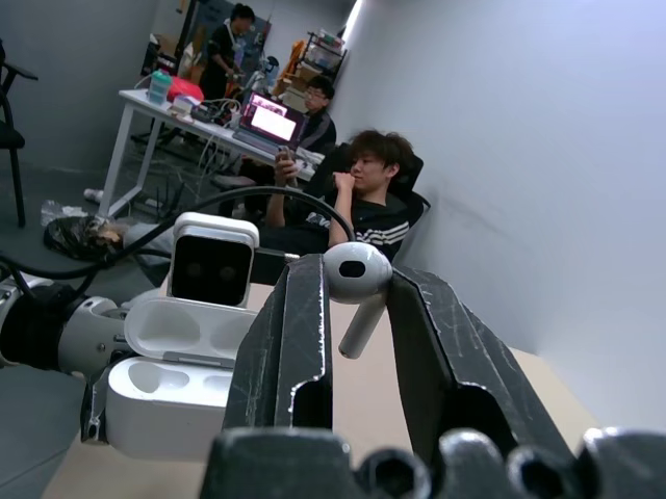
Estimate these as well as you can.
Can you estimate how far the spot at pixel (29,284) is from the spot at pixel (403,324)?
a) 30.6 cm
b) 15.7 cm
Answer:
a
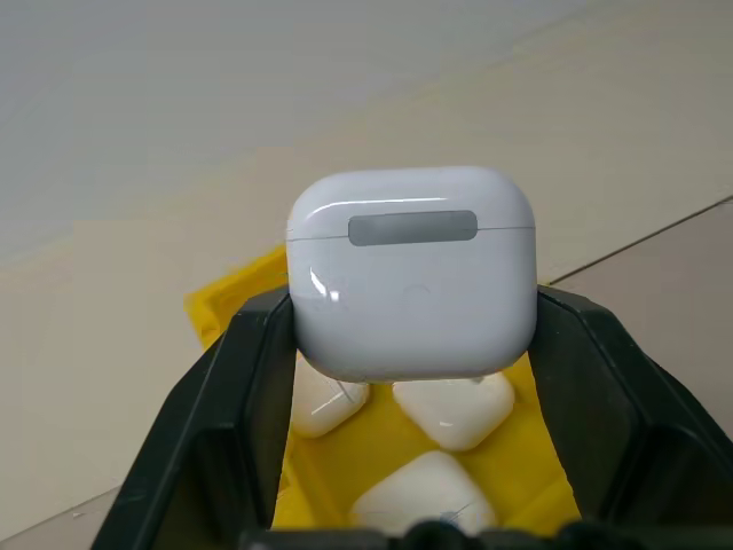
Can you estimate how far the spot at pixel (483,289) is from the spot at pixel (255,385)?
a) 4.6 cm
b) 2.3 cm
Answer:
a
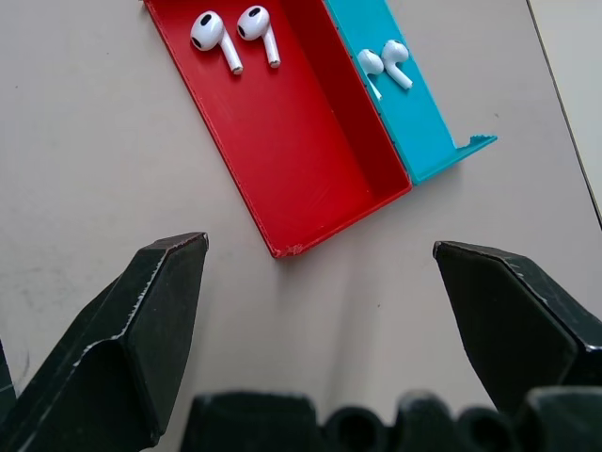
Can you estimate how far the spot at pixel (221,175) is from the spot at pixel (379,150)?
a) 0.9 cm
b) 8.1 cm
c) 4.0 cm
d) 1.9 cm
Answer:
b
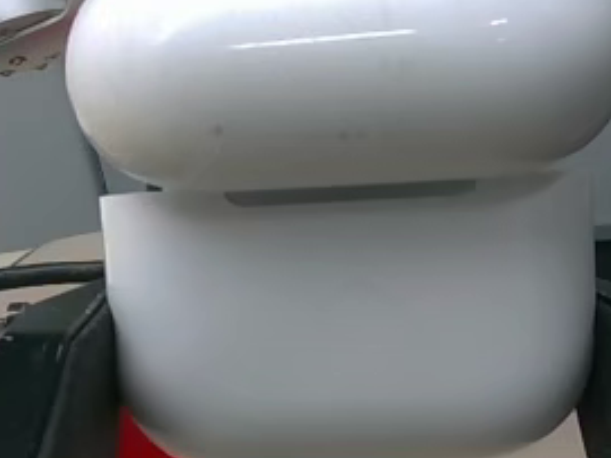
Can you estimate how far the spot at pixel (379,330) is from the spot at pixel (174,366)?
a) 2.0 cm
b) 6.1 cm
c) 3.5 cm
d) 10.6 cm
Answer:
a
